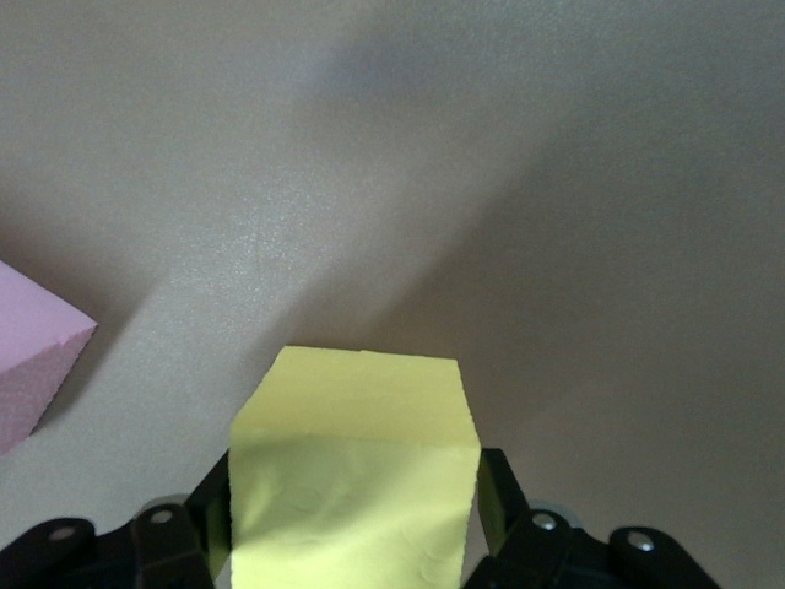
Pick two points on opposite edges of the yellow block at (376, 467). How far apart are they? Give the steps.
Physical size ≈ 6.2 cm
Edges: (229, 467), (476, 467)
Apparent size = 476 − 229 = 247 px
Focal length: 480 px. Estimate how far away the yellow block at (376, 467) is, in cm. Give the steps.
Distance from the camera = focal length × physical size ÷ apparent size = 480 × 6.2 ÷ 247 = 12.0 cm
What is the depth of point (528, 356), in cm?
17.5
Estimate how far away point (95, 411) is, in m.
0.182
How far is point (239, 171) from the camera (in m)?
0.159
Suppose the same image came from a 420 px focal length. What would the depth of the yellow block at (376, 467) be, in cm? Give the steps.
Distance from the camera = focal length × physical size ÷ apparent size = 420 × 6.2 ÷ 247 = 10.5 cm
